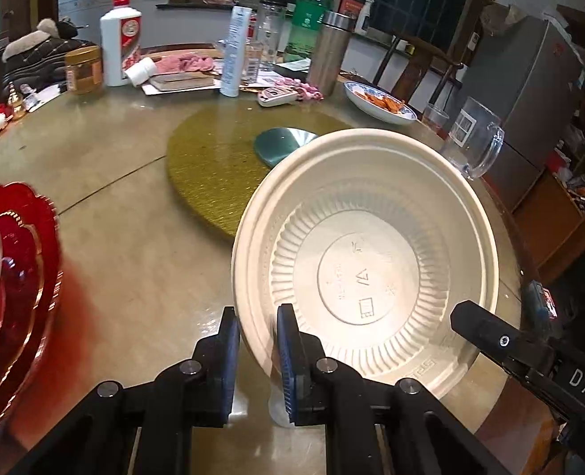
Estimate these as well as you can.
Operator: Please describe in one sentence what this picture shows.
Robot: A pale, ribbed bowl is tilted towards the camera among black gripper parts, above a table with red dishware at the left and assorted household items at the back.
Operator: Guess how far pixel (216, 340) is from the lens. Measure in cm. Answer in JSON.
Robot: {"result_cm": 9.0}
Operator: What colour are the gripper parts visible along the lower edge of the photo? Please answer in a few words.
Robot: They are black.
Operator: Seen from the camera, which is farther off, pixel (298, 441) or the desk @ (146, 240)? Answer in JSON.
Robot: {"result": "desk @ (146, 240)"}
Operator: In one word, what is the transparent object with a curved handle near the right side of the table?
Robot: Mug
